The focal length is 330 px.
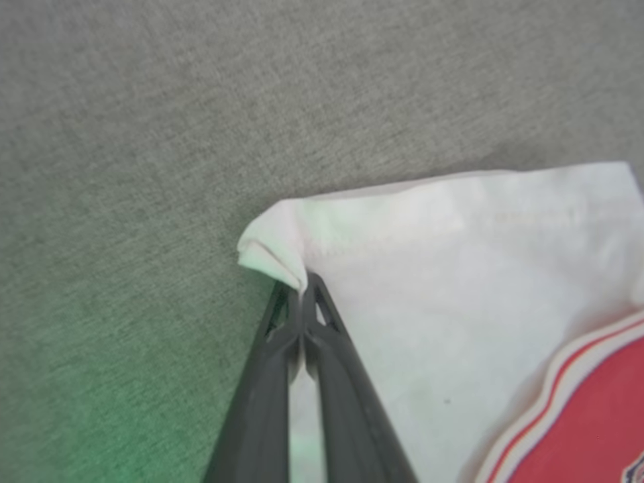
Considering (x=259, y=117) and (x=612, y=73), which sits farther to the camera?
(x=612, y=73)

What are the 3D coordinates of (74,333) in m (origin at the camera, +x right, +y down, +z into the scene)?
(-0.076, 0.028, 0.096)

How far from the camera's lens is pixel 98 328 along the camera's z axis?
9.8cm

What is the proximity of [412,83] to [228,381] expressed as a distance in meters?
0.134

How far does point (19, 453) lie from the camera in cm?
9.2

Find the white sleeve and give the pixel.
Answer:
(478,281)

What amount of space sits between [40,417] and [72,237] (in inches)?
2.20

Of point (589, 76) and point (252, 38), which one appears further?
point (589, 76)

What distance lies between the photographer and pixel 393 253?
11.9 centimetres

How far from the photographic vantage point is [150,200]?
10.2 centimetres

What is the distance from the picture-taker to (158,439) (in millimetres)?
106

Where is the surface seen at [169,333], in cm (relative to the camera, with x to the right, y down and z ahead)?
(-5.0, 3.0, 10.6)

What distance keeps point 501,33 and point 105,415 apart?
8.70 inches

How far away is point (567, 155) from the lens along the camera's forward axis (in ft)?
0.551

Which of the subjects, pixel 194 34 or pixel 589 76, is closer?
pixel 194 34

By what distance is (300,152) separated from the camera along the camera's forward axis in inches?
4.68

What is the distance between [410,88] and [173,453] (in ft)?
0.529

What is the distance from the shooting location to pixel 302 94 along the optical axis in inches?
4.67
